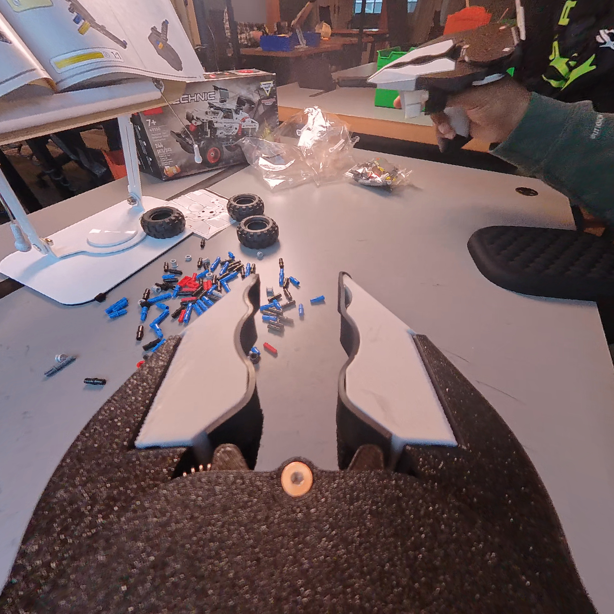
pixel column 600, row 36 depth (from camera)	61 cm
estimated 3D distance, pixel column 293, row 34 to pixel column 600, row 36	291 cm
sensor-to-pixel column 443, row 403 distance	7 cm
pixel column 366, row 252 depth estimate	37 cm
pixel column 321, row 374 vs pixel column 293, row 34 closest	pixel column 321, row 374
pixel column 278, row 331 camera distance	27 cm
camera depth of pixel column 188, row 149	51 cm
